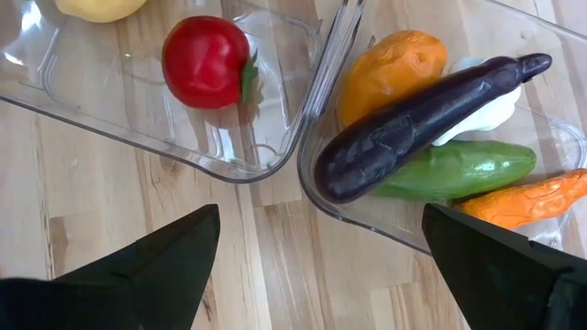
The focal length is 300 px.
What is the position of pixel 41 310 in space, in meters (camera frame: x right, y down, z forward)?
(-0.035, 0.020, 0.041)

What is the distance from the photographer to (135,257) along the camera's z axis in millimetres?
67

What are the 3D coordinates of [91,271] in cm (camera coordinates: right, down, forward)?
(-4.3, 2.2, 6.1)

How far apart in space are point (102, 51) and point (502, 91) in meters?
0.33

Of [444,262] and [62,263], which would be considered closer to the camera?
[444,262]

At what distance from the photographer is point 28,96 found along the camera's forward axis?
26.5 centimetres

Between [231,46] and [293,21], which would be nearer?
[231,46]

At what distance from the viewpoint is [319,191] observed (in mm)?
206

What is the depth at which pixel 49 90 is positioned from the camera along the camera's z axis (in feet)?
0.87

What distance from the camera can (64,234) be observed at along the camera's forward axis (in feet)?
0.84

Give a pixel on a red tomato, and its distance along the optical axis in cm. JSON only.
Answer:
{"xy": [206, 60], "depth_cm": 21.2}

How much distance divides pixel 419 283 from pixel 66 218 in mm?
314

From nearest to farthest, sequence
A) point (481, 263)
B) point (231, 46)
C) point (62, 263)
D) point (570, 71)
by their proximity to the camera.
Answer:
1. point (481, 263)
2. point (231, 46)
3. point (62, 263)
4. point (570, 71)

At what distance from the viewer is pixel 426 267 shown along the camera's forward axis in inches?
10.28

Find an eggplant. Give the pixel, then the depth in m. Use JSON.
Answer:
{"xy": [422, 119], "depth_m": 0.188}

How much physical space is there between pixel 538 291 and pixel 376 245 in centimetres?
20.5

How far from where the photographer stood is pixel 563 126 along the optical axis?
27.3 cm

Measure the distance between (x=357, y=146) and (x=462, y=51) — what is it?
173 mm

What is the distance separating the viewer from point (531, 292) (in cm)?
6.4
